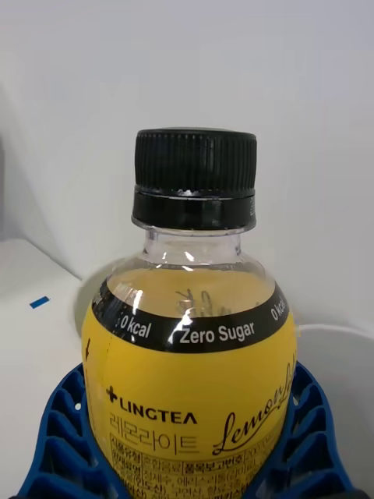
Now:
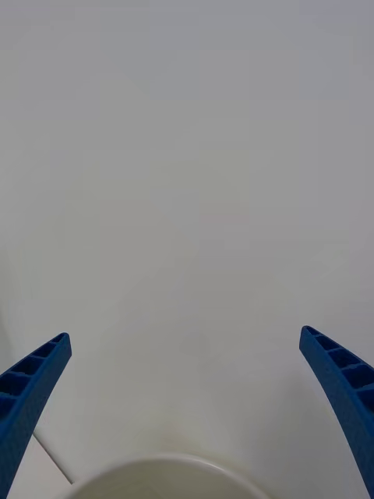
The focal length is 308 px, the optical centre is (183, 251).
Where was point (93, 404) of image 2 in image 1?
[115, 242]
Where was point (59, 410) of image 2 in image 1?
[91, 253]
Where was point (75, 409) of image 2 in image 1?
[102, 249]
